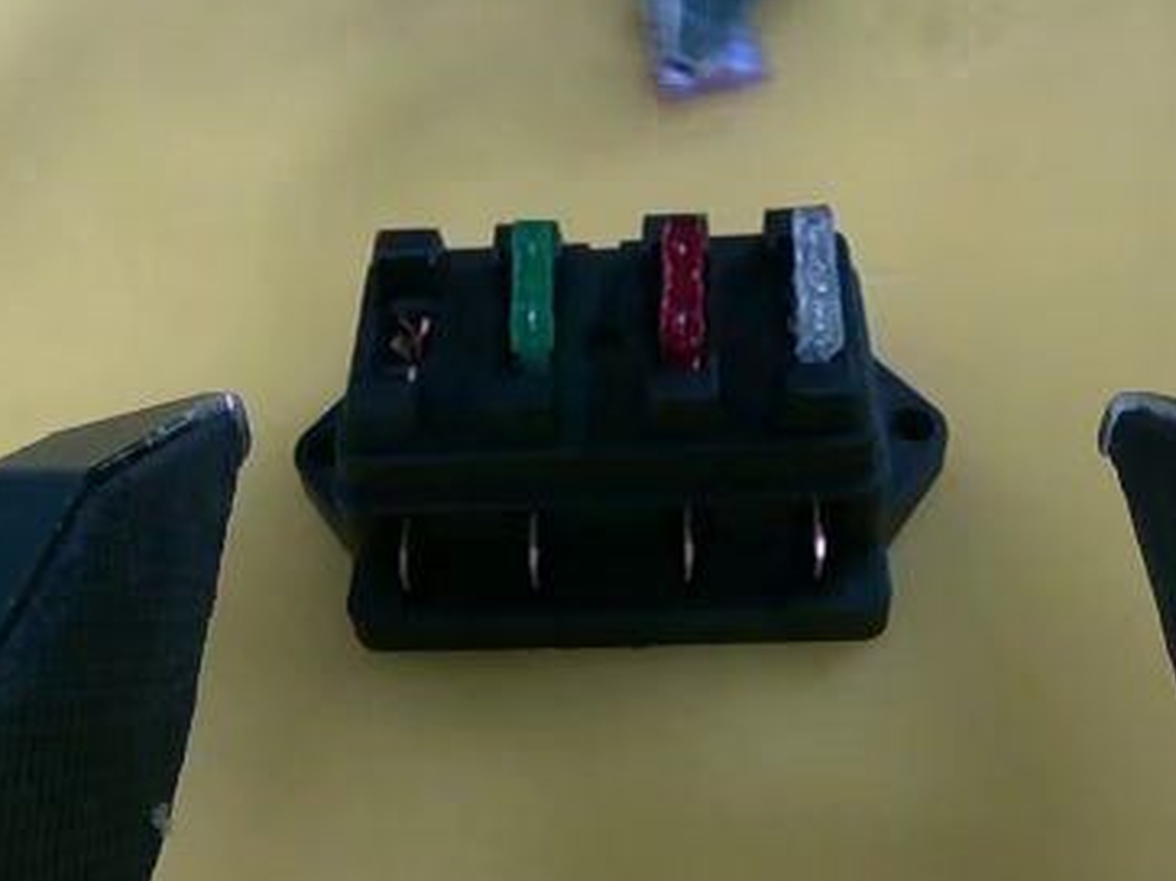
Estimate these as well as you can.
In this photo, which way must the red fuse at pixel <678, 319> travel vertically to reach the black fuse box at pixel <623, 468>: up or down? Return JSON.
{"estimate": "down"}
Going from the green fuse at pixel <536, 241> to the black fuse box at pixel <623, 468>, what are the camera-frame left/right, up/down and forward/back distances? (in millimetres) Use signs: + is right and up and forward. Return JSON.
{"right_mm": 10, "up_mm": -25, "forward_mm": -9}
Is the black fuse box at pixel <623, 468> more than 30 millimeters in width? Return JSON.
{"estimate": true}
